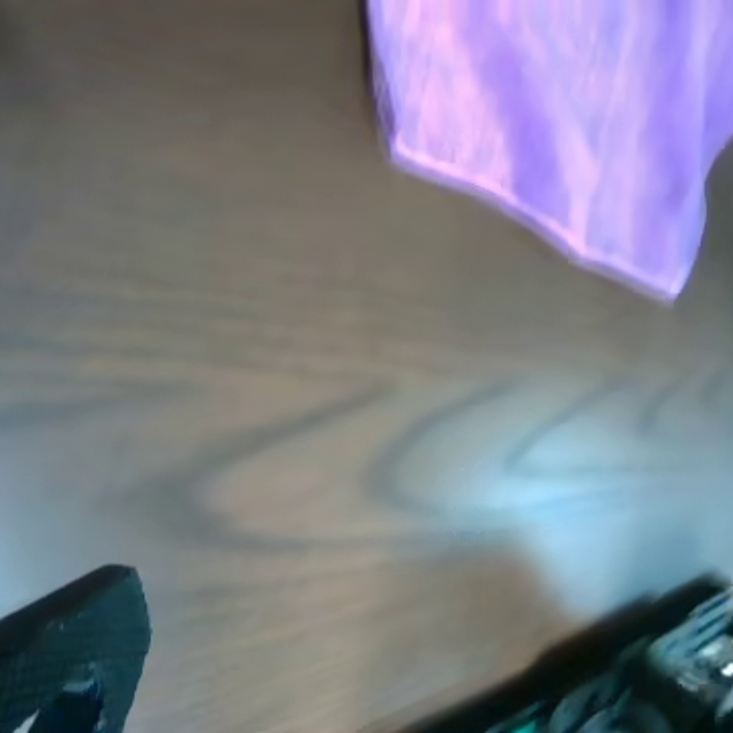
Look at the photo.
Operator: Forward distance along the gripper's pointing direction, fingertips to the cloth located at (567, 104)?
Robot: Approximately 0.270 meters.
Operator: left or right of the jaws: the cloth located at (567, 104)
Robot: Right!
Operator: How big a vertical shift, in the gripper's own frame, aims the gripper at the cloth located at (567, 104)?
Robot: Jog 0.046 meters up.
